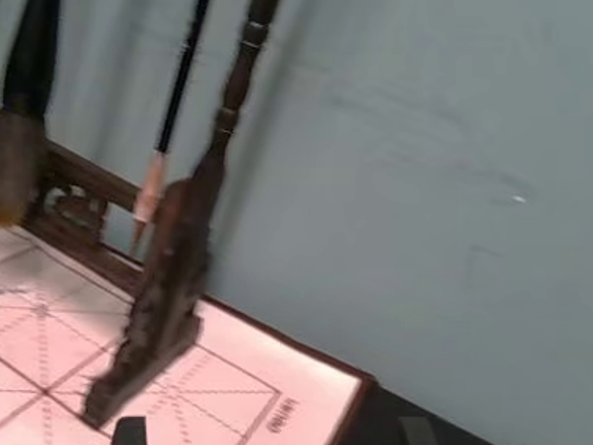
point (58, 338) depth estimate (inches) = 15.2
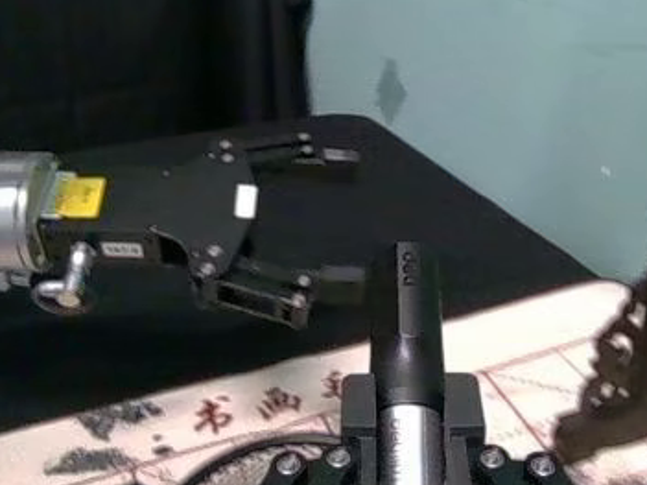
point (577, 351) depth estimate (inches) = 17.4
